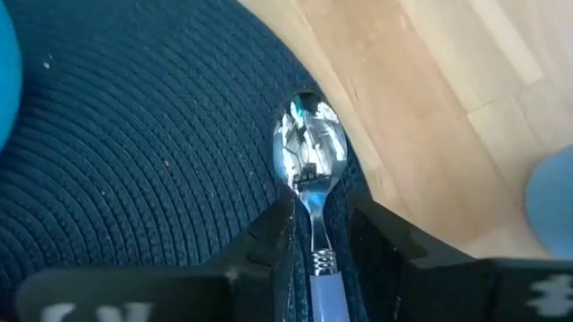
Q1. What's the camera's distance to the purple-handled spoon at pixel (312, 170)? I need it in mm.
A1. Around 123 mm.

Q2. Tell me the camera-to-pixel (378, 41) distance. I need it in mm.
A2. Around 146 mm.

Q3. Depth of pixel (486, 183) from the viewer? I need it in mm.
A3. Around 133 mm.

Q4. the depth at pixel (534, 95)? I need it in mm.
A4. Around 140 mm.

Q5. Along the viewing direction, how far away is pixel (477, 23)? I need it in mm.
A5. Around 147 mm.

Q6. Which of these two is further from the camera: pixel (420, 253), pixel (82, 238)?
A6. Pixel (82, 238).

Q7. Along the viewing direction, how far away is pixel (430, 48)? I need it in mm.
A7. Around 145 mm.

